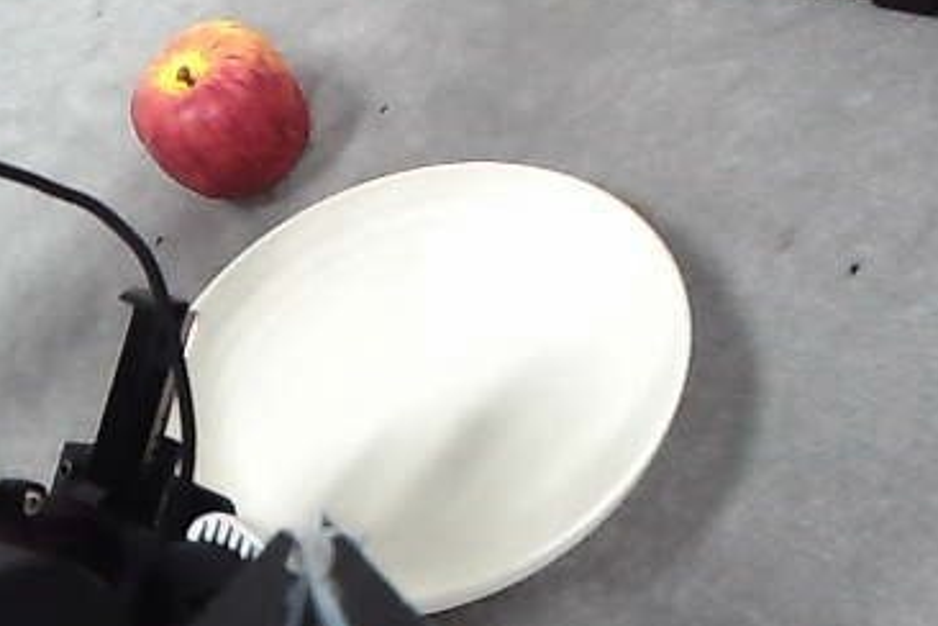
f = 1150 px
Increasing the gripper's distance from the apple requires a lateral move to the right.
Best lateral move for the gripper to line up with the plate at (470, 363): right.
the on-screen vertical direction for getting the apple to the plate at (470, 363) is down
